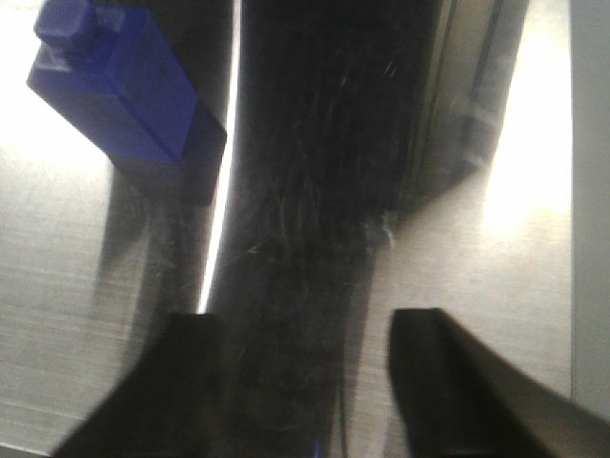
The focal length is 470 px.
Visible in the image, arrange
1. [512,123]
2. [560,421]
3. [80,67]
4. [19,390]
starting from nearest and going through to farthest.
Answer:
[560,421] < [80,67] < [19,390] < [512,123]

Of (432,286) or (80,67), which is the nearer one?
(80,67)

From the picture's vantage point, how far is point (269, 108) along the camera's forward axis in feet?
0.869

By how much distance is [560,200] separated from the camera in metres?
0.232

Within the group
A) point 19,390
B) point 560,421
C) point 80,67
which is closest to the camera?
point 560,421

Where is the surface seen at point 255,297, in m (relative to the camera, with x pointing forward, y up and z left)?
(0.228, -0.041, 0.023)

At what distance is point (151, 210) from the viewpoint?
0.248 meters

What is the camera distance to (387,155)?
0.248 m

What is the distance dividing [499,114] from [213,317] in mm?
203

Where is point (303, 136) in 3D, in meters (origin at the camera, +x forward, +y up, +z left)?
(0.257, 0.041, 0.000)

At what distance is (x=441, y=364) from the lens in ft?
0.289

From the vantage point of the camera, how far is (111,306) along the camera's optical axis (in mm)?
231

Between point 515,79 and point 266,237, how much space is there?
15.8cm

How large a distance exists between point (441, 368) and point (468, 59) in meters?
0.219

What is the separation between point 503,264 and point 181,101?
0.592ft

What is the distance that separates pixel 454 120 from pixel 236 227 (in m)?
0.127

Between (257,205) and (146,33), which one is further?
(257,205)

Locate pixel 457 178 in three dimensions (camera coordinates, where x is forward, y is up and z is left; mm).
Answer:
(239, 17, -77)

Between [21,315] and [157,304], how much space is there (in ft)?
0.222

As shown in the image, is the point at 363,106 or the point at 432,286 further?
the point at 363,106

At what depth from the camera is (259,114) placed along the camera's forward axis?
0.264 meters

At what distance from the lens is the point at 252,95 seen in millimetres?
269

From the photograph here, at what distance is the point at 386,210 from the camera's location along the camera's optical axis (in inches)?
9.33
